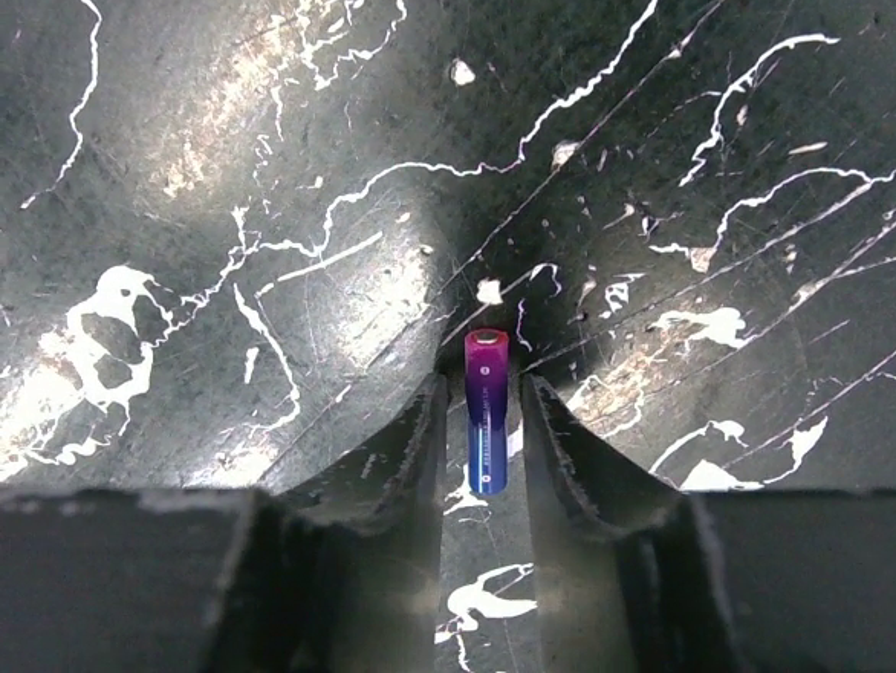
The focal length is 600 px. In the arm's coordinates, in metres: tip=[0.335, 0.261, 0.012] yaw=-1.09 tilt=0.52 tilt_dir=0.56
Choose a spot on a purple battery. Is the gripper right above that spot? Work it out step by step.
Purple battery: pixel (486, 436)
Where the gripper would land: (488, 390)
Error right in the image ≈ -0.001 m
Error up in the image ≈ -0.010 m
Image right, in the arm's axes = (cos(yaw), sin(yaw)) = (cos(-1.09), sin(-1.09)) = (0.462, -0.887)
Image up, in the arm's axes = (-sin(yaw), cos(yaw)) = (0.887, 0.462)
Move = error right × image right + error up × image up = -0.001 × (0.462, -0.887) + (-0.010) × (0.887, 0.462) = (-0.009, -0.004) m
Target = tip + move = (0.335, 0.261) + (-0.009, -0.004) = (0.326, 0.257) m
Distance to move = √((-0.009)² + (-0.004)²) = 0.010 m
Lined up (within 0.02 m)? 0.010 < 0.02, so yes
